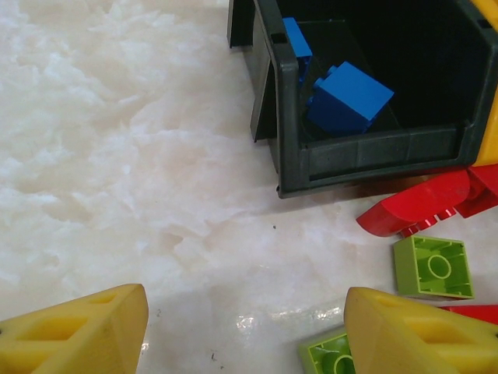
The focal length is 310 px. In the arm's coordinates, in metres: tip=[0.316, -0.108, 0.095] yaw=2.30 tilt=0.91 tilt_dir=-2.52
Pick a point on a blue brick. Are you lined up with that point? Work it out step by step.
Blue brick: pixel (348, 100)
Going straight down, the gripper lands at: (225, 317)
Gap right in the picture: about 0.068 m
Gap up in the picture: about 0.121 m
Picture right, in the arm's axes = (cos(yaw), sin(yaw)) = (cos(2.30), sin(2.30)) = (-0.666, 0.746)
Picture up, in the arm's axes = (-sin(yaw), cos(yaw)) = (-0.746, -0.666)
Move = gap right * picture right + gap up * picture up = 0.068 * (-0.666, 0.746) + 0.121 * (-0.746, -0.666) = (-0.136, -0.030) m
Target = tip + move = (0.316, -0.108) + (-0.136, -0.030) = (0.180, -0.138) m
Length of the move = sqrt((-0.136)^2 + (-0.030)^2) = 0.139 m
Lined up (within 0.02 m)? 0.139 >= 0.02, so no
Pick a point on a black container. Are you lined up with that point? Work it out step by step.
Black container: pixel (431, 50)
Going straight down, the gripper lands at: (225, 317)
Gap right in the picture: about 0.116 m
Gap up in the picture: about 0.150 m
Picture right, in the arm's axes = (cos(yaw), sin(yaw)) = (cos(2.30), sin(2.30)) = (-0.666, 0.746)
Picture up, in the arm's axes = (-sin(yaw), cos(yaw)) = (-0.746, -0.666)
Move = gap right * picture right + gap up * picture up = 0.116 * (-0.666, 0.746) + 0.150 * (-0.746, -0.666) = (-0.189, -0.013) m
Target = tip + move = (0.316, -0.108) + (-0.189, -0.013) = (0.127, -0.121) m
Length of the move = sqrt((-0.189)^2 + (-0.013)^2) = 0.189 m
Lined up (within 0.02 m)? 0.189 >= 0.02, so no
